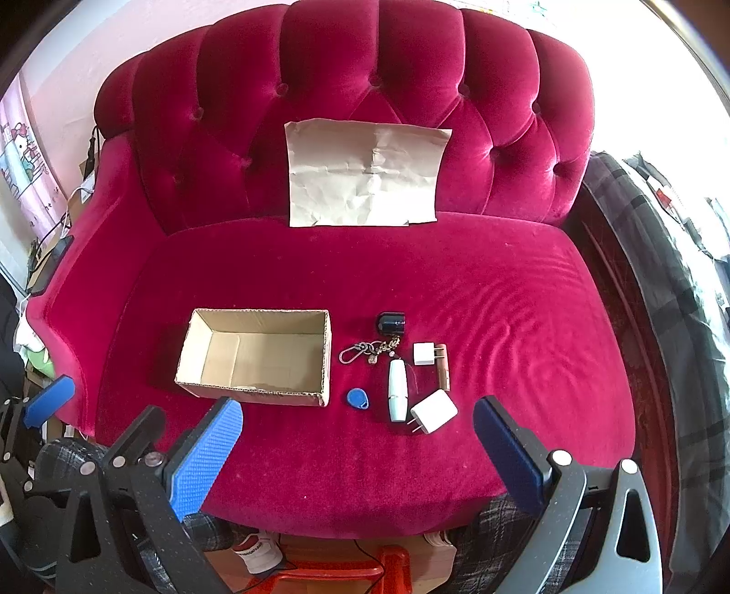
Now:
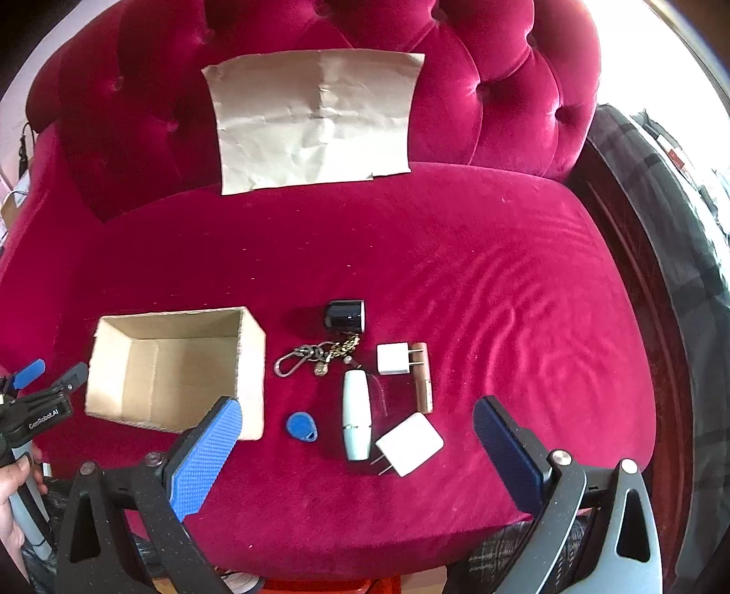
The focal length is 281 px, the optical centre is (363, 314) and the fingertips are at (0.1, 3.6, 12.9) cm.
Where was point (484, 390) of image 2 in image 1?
[486, 381]
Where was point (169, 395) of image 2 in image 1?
[251, 374]
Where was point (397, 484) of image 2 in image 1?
[424, 442]
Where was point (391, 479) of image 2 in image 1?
[420, 439]
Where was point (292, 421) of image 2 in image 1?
[351, 394]
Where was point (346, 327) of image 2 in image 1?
[392, 331]
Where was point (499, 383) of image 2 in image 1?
[497, 376]
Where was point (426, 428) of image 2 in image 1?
[446, 400]
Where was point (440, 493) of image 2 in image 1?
[454, 453]
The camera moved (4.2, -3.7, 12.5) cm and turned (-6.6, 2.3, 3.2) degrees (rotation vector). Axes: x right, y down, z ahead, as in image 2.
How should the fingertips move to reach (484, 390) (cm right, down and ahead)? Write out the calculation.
In image 1: (486, 381)
Lens distortion: small
With the camera's turn undone = (486, 381) rotated by (6.6, -2.3, -3.2) degrees = (473, 340)
Shift in y = 340 - 390 = -50 px
Pixels from centre = 340 - 314 = 26 px
Depth = (focal length × move down - pixels from centre × move ahead) / shift = (281 × (-3.7) - 26 × 12.5) / (-50) = (-1039.7 - 325) / (-50) = -1364.7 / (-50) = 27.3 cm
Right of the camera ≈ 12.9 cm
Down from the camera ≈ 8.2 cm
Offset = (right, down, depth) - fingertips = (12.9, 8.2, 27.3) - (0.1, 3.6, 12.9) = (12.8, 4.6, 14.4) cm
Is that point where the fingertips would close? no
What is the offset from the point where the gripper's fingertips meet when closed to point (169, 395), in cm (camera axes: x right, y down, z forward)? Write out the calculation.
In image 1: (251, 374)
Lens distortion: too large to triangulate
Depth ≈ 25.3 cm
Right of the camera ≈ -21.9 cm
Down from the camera ≈ 9.1 cm
Offset = (right, down, depth) - fingertips = (-21.9, 9.1, 25.3) - (0.1, 3.6, 12.9) = (-22.0, 5.5, 12.4) cm
Is that point where the fingertips would close? no
